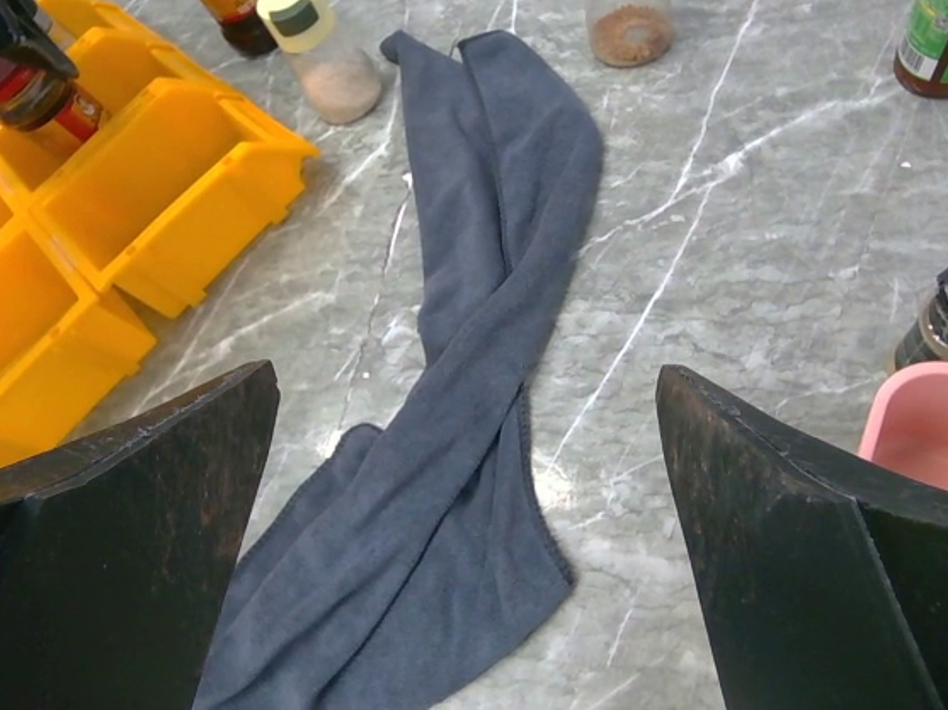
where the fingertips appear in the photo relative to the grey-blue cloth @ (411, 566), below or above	Above.
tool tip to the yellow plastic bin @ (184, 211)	37.6 centimetres.
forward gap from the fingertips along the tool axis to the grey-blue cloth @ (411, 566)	4.3 centimetres.
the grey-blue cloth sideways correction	Left by 3.7 centimetres.
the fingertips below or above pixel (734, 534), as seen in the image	Above.
